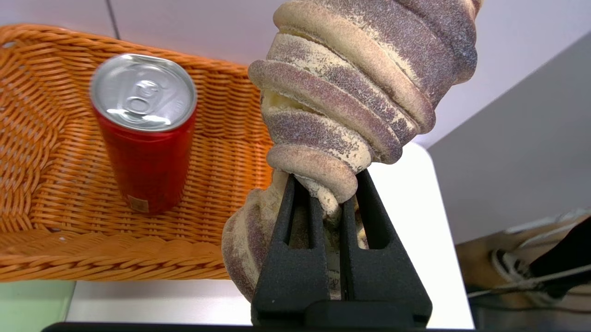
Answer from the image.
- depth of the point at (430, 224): 0.389 meters
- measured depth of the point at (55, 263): 0.180 meters
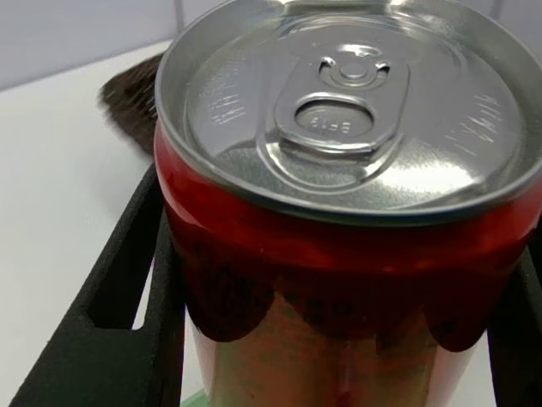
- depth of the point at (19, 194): 0.459 meters
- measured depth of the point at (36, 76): 0.602 meters
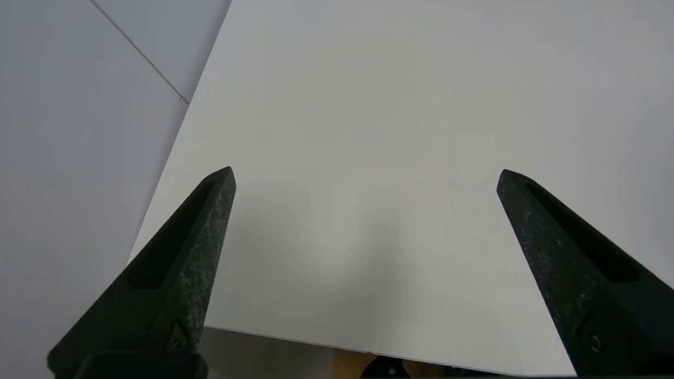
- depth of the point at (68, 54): 0.237 meters
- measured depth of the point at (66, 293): 0.240 meters
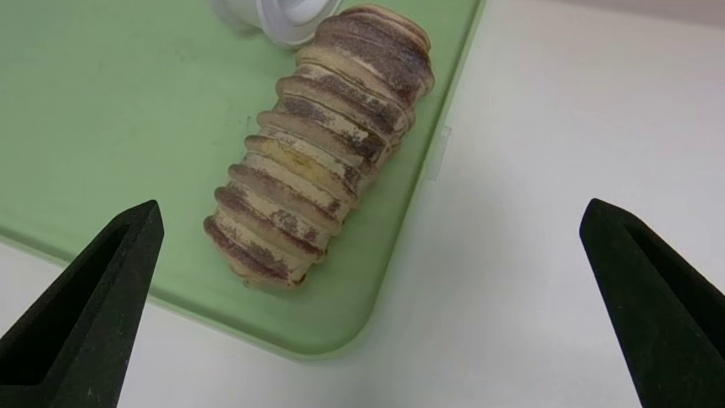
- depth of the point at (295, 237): 0.256 meters
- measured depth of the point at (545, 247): 0.275 meters
